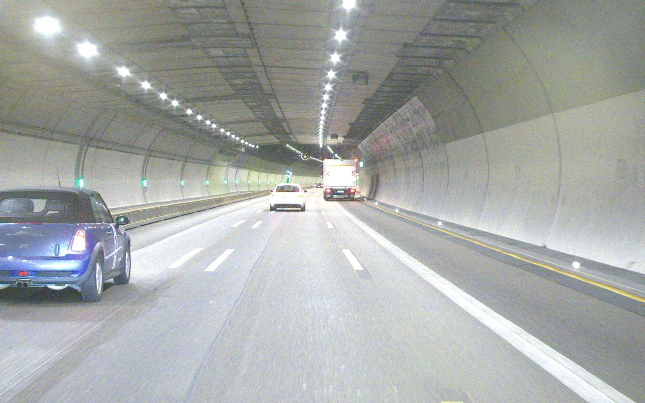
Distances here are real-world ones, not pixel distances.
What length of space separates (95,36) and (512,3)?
11.1 meters

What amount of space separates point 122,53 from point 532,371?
81.1 feet

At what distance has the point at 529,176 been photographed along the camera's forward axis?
98.5 feet

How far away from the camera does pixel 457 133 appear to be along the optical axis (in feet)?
142

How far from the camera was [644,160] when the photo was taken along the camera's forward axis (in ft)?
64.8

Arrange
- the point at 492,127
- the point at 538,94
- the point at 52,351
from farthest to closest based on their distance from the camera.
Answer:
the point at 492,127
the point at 538,94
the point at 52,351

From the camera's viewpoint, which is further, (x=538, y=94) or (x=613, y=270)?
(x=538, y=94)

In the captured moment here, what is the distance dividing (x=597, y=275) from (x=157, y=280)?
6970 mm

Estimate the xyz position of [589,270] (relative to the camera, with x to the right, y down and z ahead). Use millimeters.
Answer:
(4417, 1195, 18917)

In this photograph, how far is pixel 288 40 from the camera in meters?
30.9

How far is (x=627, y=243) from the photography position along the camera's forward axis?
784 inches

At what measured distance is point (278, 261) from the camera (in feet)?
70.6

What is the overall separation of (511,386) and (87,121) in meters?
41.2

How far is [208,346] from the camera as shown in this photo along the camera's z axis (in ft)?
34.8

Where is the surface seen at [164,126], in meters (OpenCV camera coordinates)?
(-9.20, -4.16, 67.87)

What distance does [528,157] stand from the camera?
3012 centimetres

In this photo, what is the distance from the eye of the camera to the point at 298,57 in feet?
115

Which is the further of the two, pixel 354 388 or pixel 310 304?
pixel 310 304

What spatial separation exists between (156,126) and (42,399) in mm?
58337

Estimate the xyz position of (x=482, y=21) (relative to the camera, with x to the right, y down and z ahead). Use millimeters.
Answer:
(3542, -3829, 25196)

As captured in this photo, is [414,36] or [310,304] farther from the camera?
[414,36]

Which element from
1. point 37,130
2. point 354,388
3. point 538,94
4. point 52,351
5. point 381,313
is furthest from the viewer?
point 37,130

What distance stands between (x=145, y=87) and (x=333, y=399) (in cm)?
3662
